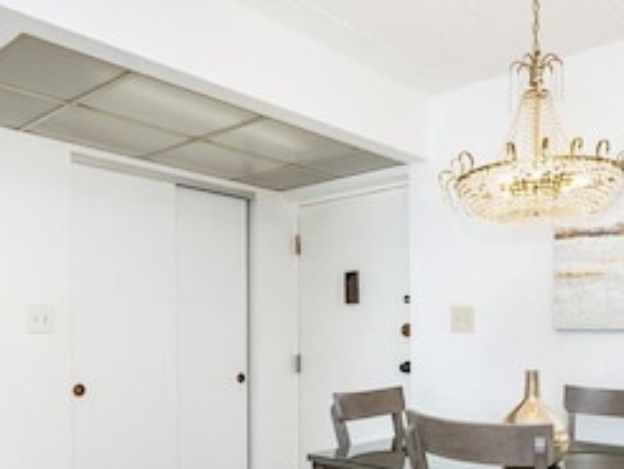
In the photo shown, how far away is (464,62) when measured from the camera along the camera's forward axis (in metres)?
3.31

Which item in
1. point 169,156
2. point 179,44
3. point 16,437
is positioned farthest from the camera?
point 169,156

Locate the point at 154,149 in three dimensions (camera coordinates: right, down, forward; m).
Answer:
(-0.81, -0.40, 3.54)

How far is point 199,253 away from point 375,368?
1276 mm

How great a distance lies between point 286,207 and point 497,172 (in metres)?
2.41

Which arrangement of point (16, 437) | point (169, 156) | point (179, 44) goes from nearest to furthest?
point (179, 44) < point (16, 437) < point (169, 156)

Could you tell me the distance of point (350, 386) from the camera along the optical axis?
4.05 m

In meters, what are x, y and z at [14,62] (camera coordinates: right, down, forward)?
(-1.05, -0.58, 2.50)

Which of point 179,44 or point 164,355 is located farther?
point 164,355

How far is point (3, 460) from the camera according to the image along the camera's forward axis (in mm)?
2948

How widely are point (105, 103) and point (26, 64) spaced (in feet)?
1.37

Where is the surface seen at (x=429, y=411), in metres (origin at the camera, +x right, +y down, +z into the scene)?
(0.62, 0.96, 3.41)

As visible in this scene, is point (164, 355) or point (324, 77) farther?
point (164, 355)

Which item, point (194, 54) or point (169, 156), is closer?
point (194, 54)

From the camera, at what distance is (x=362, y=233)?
13.7 ft

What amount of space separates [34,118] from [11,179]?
33 centimetres

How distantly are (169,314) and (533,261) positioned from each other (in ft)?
6.63

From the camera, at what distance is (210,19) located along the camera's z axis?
2652 mm

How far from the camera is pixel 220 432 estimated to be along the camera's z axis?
401 cm

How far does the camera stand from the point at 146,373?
12.0 ft

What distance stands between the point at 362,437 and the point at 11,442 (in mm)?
1968

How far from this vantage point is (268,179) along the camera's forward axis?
4.20 metres

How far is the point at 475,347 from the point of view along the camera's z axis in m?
3.31
